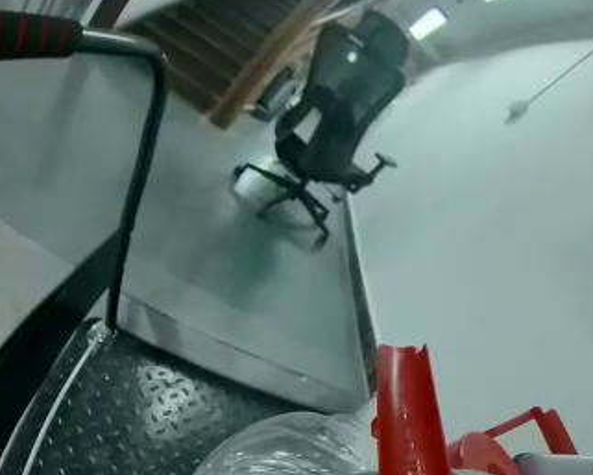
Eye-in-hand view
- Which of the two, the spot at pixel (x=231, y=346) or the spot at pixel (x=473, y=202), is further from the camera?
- the spot at pixel (x=473, y=202)
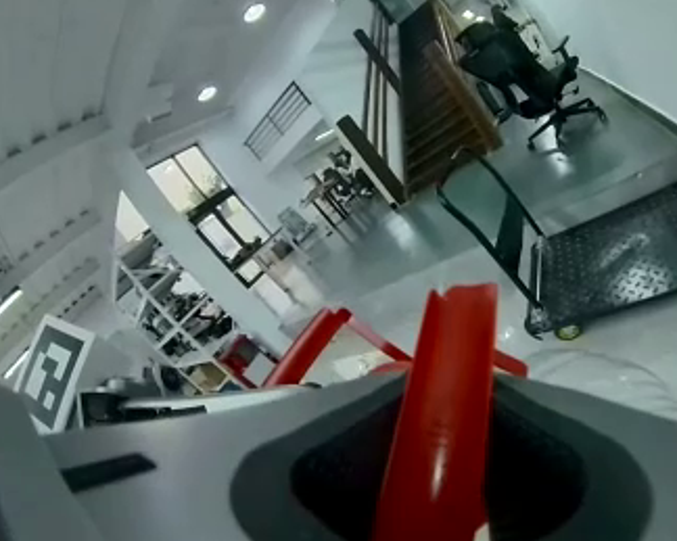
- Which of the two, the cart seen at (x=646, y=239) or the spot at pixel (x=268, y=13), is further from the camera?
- the spot at pixel (x=268, y=13)
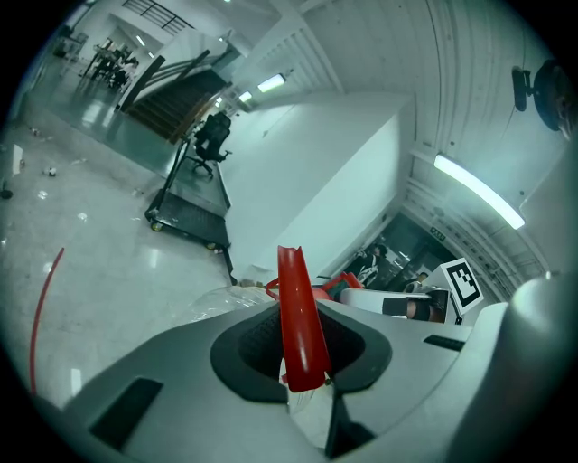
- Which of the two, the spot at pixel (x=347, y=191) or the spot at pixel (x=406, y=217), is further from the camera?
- the spot at pixel (x=406, y=217)
